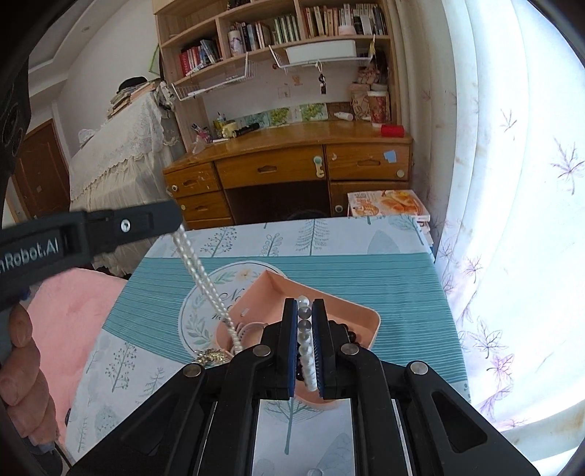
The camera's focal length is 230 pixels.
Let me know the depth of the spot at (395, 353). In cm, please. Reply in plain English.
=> It's 24.3 centimeters away.
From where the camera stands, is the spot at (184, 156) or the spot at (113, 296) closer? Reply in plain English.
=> The spot at (113, 296) is closer.
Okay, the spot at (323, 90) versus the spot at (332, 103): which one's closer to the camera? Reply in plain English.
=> It's the spot at (323, 90).
